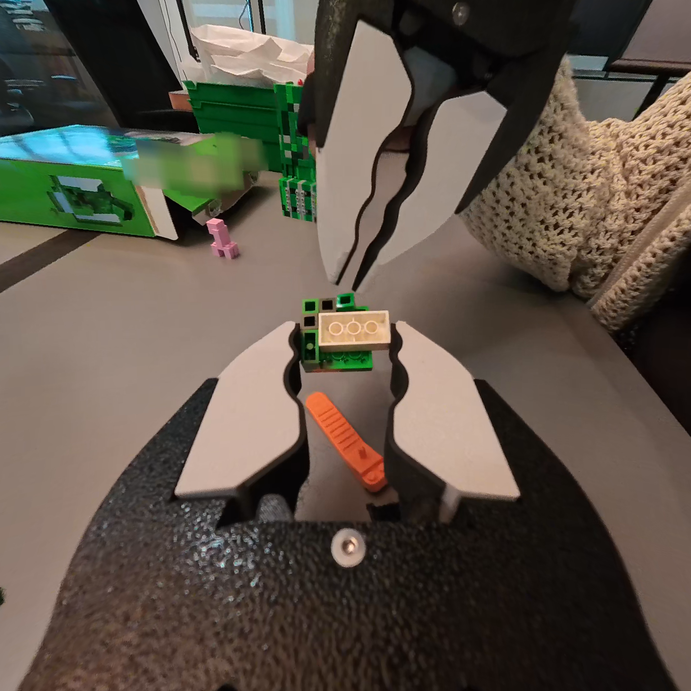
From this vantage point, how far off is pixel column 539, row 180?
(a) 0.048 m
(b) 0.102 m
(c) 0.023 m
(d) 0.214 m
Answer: d
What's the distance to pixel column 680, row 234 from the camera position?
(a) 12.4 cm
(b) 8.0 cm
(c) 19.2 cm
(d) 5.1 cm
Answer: c
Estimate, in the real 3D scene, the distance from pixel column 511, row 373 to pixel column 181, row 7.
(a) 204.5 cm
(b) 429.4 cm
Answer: a
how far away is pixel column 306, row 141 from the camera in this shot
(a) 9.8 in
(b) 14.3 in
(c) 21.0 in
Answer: b
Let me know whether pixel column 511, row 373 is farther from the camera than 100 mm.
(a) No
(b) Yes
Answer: b
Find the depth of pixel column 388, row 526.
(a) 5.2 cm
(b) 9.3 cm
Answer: a
